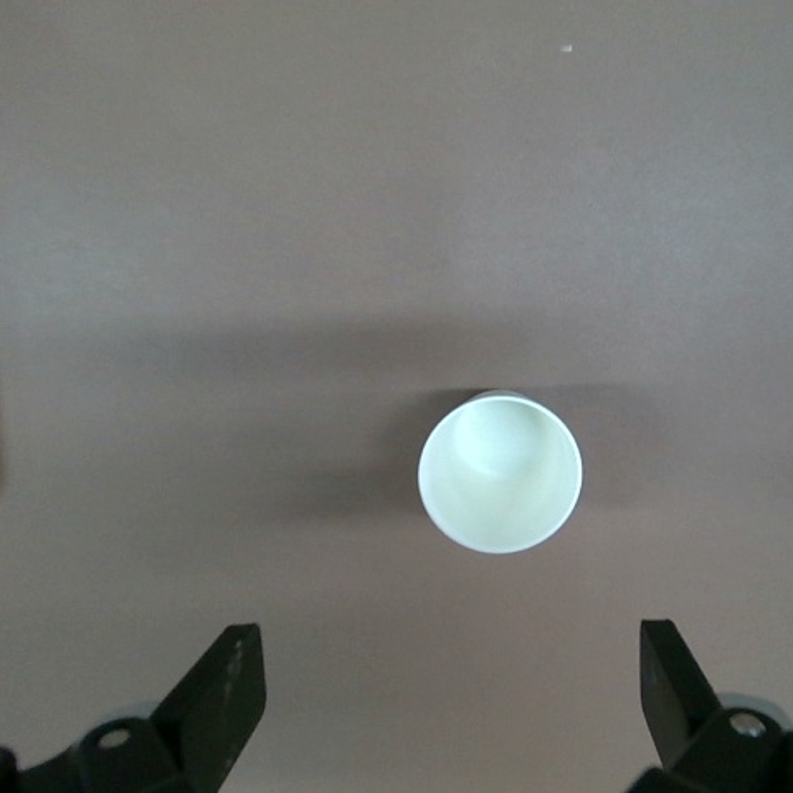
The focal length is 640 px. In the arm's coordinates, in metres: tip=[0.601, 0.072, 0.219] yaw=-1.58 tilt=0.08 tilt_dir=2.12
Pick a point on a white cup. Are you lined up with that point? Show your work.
White cup: at (501, 458)
Where the gripper would land: (496, 443)
Error right in the image ≈ 0.003 m
Error up in the image ≈ -0.009 m
Image right, in the arm's axes = (cos(yaw), sin(yaw)) = (cos(-1.58), sin(-1.58)) = (-0.009, -1.000)
Image up, in the arm's axes = (-sin(yaw), cos(yaw)) = (1.000, -0.009)
Move = error right × image right + error up × image up = 0.003 × (-0.009, -1.000) + (-0.009) × (1.000, -0.009) = (-0.009, -0.003) m
Goal = tip + move = (0.601, 0.072) + (-0.009, -0.003) = (0.592, 0.069) m
Distance to move = √((-0.009)² + (-0.003)²) = 0.009 m
Lined up (within 0.02 m)? 0.009 < 0.02, so yes
